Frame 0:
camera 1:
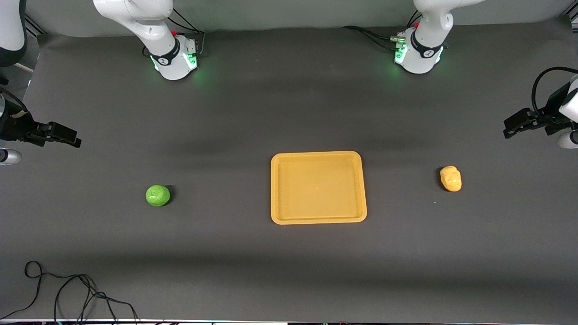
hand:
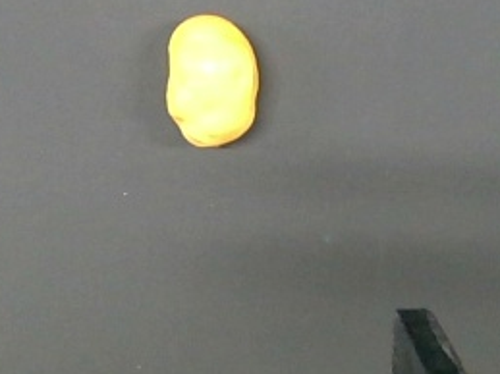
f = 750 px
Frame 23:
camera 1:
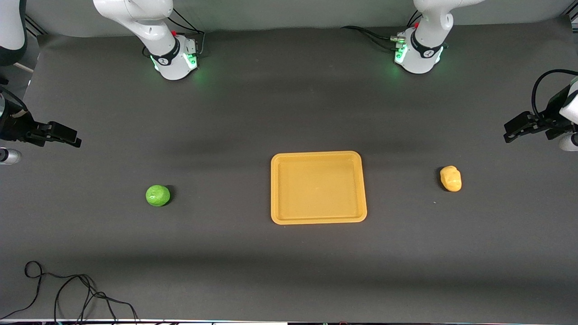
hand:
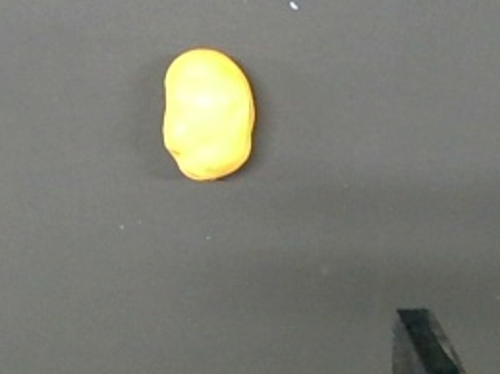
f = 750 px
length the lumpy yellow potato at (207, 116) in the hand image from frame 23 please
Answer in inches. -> 3.6 inches
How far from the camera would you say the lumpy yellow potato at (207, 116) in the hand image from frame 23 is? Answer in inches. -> 20.2 inches
